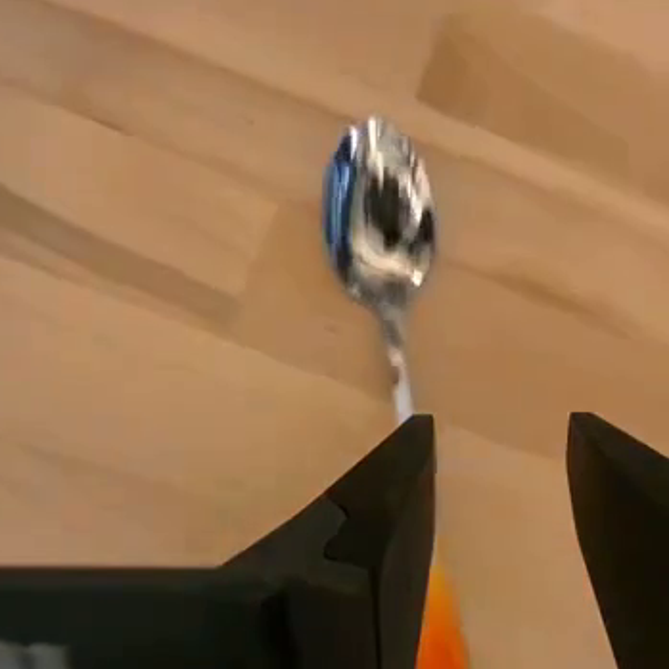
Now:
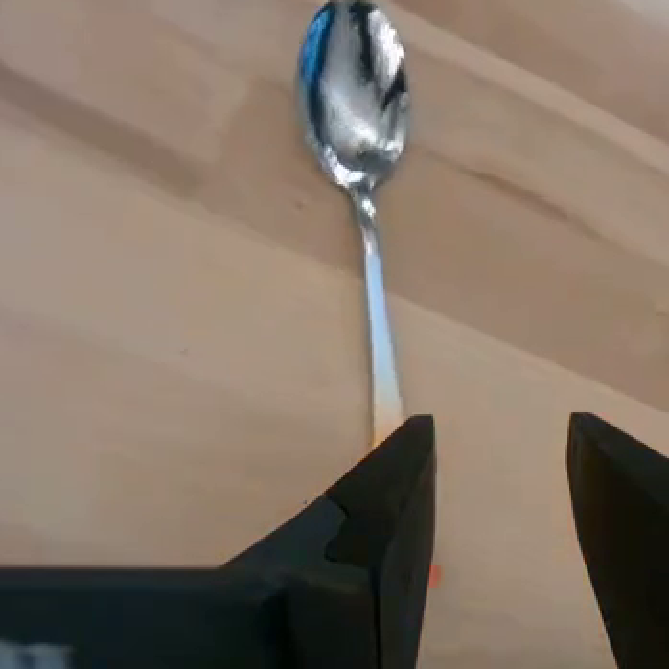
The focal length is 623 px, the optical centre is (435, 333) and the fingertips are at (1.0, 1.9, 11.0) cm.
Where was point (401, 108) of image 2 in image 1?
[425, 235]
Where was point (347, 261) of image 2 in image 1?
[377, 385]
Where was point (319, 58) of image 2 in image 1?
[345, 201]
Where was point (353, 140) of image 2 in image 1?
[380, 269]
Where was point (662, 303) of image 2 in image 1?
out of view
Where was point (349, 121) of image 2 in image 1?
[374, 247]
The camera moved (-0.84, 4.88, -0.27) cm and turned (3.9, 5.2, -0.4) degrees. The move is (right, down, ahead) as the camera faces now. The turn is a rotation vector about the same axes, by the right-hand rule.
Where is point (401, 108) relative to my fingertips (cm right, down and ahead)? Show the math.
In image 1: (425, 235)
Lens distortion: small
With the camera's turn undone = (425, 235) rotated by (-3.9, -5.2, 0.4) degrees = (369, 277)
Disparity in y = 277 − 108 = 169 px
Pixels from centre = 277 − 333 = -56 px
Depth = (focal length × move down − pixels from centre × move ahead) / disparity = (623 × 4.88 − (-56) × (-0.27)) / 169 = (3040.24 − 15.12) / 169 = 3025.12 / 169 = 17.9 cm
Right of the camera = (x − centre x) × depth / focal length = (401 − 435) × 17.9 / 623 = -1.0 cm
Down from the camera = (y − centre y) × depth / focal length = (108 − 333) × 17.9 / 623 = -6.5 cm
Offset = (right, down, depth) − fingertips = (-1.0, -6.5, 17.9) − (1.0, 1.9, 11.0) = (-2.0, -8.4, 6.9) cm
Between the fingers? no
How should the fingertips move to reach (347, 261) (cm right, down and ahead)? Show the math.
In image 1: (377, 385)
Lens distortion: small
With the camera's turn undone = (377, 385) rotated by (-3.9, -5.2, 0.4) degrees = (318, 428)
Disparity in y = 428 − 261 = 167 px
Pixels from centre = 428 − 333 = 95 px
Depth = (focal length × move down − pixels from centre × move ahead) / disparity = (623 × 4.88 − 95 × (-0.27)) / 167 = (3040.24 − (-25.65)) / 167 = 3065.89 / 167 = 18.4 cm
Right of the camera = (x − centre x) × depth / focal length = (347 − 435) × 18.4 / 623 = -2.6 cm
Down from the camera = (y − centre y) × depth / focal length = (261 − 333) × 18.4 / 623 = -2.1 cm
Offset = (right, down, depth) − fingertips = (-2.6, -2.1, 18.4) − (1.0, 1.9, 11.0) = (-3.6, -4.0, 7.4) cm
Between the fingers? no
